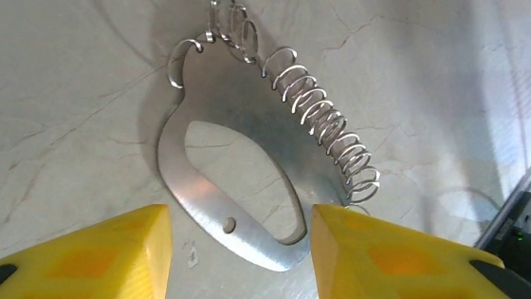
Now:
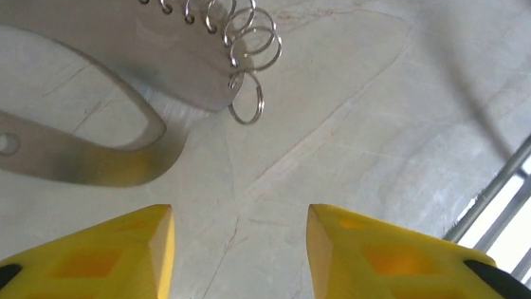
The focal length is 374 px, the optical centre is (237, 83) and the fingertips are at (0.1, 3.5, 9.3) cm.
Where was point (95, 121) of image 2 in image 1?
[273, 218]
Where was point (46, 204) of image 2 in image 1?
[236, 275]
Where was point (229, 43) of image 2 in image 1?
[348, 181]
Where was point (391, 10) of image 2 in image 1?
[413, 178]
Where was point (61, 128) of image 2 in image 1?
[256, 219]
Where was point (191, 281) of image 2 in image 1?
out of view
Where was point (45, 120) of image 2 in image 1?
[250, 211]
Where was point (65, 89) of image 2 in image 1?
[265, 192]
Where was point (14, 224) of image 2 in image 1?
[215, 286]
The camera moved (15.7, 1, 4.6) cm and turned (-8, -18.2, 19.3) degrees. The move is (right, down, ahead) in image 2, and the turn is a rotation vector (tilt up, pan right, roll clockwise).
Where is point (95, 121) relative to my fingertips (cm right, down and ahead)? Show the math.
Same point in image 1: (273, 218)
Lens distortion: small
With the camera's turn undone = (273, 218) rotated by (8, 18.2, -19.3) degrees = (433, 131)
Shift in x = 433 - 95 = 338 px
Pixels from centre = 433 - 237 = 196 px
Depth = (focal length * move right - pixels from centre * move ahead) / shift = (374 * 15.7 - 196 * 4.6) / 338 = (5871.8 - 901.6) / 338 = 4970.2 / 338 = 14.7 cm
Right of the camera = (x - centre x) * depth / focal length = (95 - 237) * 14.7 / 374 = -5.6 cm
Down from the camera = (y - centre y) * depth / focal length = (121 - 83) * 14.7 / 374 = 1.5 cm
From the fingertips = (right, down, depth) - fingertips = (-5.6, 1.5, 14.7) - (0.1, 3.5, 9.3) = (-5.7, -2.0, 5.4) cm
Between the fingers? no
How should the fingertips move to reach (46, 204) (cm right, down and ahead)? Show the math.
Same point in image 1: (236, 275)
Lens distortion: small
With the camera's turn undone = (236, 275) rotated by (8, 18.2, -19.3) degrees = (411, 195)
Shift in x = 411 - 46 = 365 px
Pixels from centre = 411 - 237 = 174 px
Depth = (focal length * move right - pixels from centre * move ahead) / shift = (374 * 15.7 - 174 * 4.6) / 365 = (5871.8 - 800.4) / 365 = 5071.4 / 365 = 13.9 cm
Right of the camera = (x - centre x) * depth / focal length = (46 - 237) * 13.9 / 374 = -7.1 cm
Down from the camera = (y - centre y) * depth / focal length = (204 - 83) * 13.9 / 374 = 4.5 cm
From the fingertips = (right, down, depth) - fingertips = (-7.1, 4.5, 13.9) - (0.1, 3.5, 9.3) = (-7.2, 1.0, 4.6) cm
Between the fingers? no
